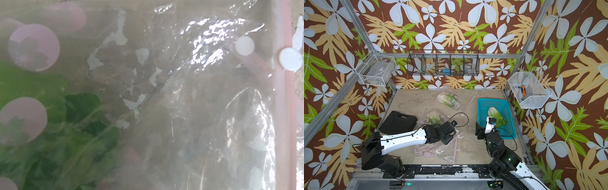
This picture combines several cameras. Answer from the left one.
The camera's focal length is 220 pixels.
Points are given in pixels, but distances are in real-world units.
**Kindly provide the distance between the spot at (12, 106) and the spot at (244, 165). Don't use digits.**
sixteen centimetres

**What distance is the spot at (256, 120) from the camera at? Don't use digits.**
eighteen centimetres

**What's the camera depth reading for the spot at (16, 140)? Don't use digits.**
fifteen centimetres

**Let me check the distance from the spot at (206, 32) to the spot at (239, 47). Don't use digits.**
three centimetres

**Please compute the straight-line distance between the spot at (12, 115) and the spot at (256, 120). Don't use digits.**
sixteen centimetres

